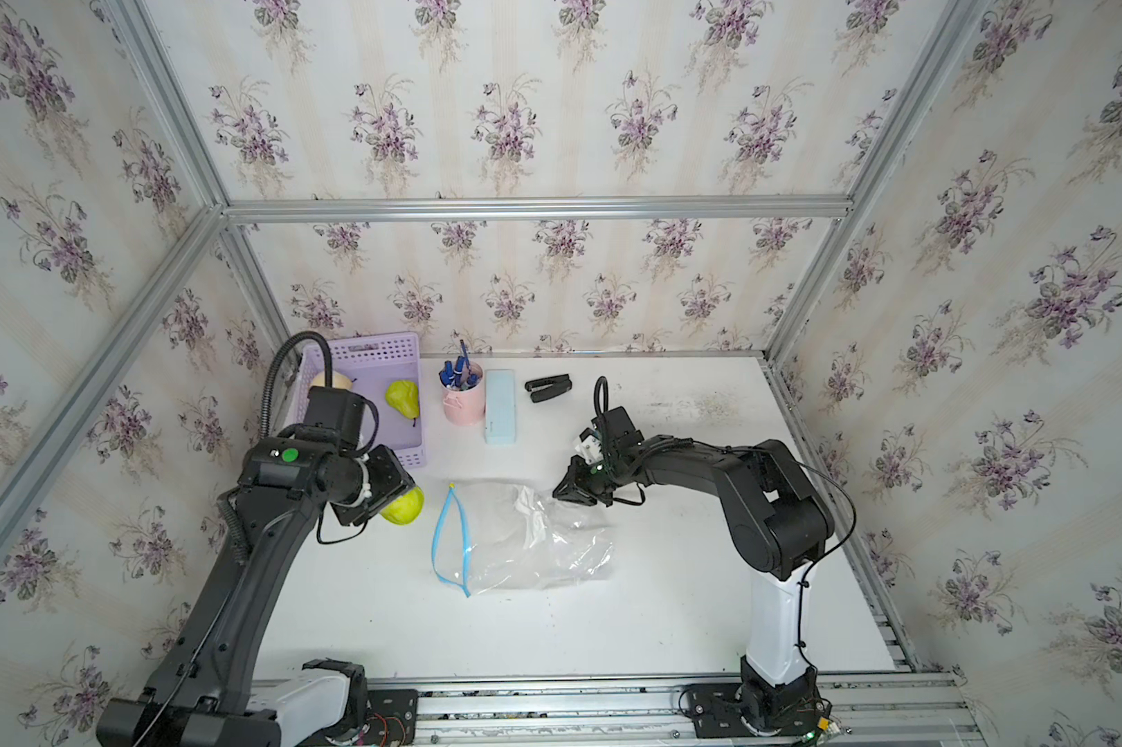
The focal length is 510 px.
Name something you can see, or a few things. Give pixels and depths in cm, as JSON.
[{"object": "blue pens bundle", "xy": [460, 375], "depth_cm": 107.6}, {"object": "black stapler", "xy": [549, 386], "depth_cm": 113.9}]
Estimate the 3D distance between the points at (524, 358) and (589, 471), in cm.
43.9
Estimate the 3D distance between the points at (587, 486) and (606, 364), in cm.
47.5
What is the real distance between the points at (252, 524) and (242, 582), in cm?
5.1
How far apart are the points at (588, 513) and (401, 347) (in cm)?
57.5
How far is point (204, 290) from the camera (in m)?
0.896
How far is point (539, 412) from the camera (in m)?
1.132
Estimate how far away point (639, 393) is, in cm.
115.9
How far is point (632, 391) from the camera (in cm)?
116.0
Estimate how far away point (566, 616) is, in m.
0.848
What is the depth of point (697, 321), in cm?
121.5
